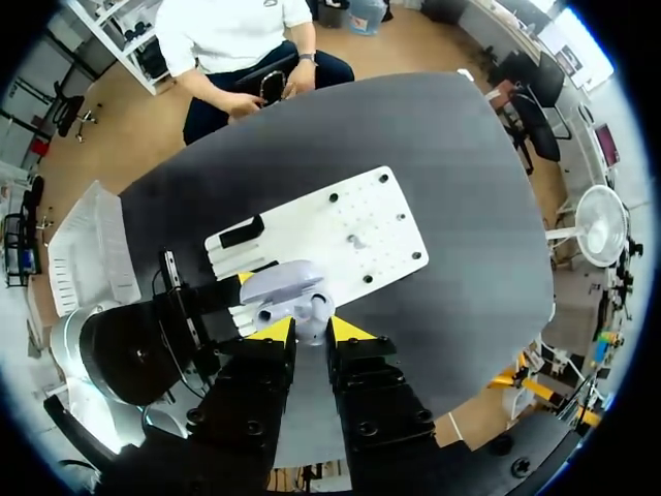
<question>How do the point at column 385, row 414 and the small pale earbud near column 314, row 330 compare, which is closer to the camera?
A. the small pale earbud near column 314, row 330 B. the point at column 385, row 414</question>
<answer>B</answer>
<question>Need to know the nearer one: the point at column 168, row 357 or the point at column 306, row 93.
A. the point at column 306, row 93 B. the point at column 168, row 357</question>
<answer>B</answer>
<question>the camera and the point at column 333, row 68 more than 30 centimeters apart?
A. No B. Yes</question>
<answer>B</answer>
